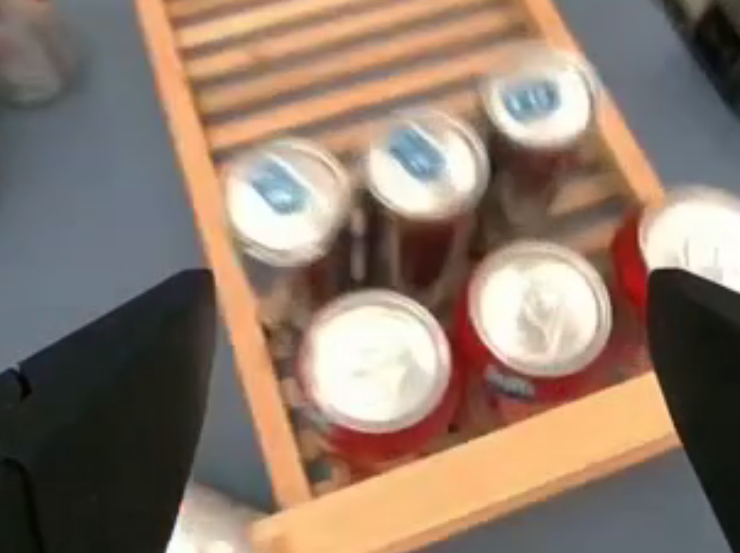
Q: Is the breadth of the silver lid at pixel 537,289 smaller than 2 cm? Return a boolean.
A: false
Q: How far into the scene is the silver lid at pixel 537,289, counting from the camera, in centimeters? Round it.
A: 31 cm
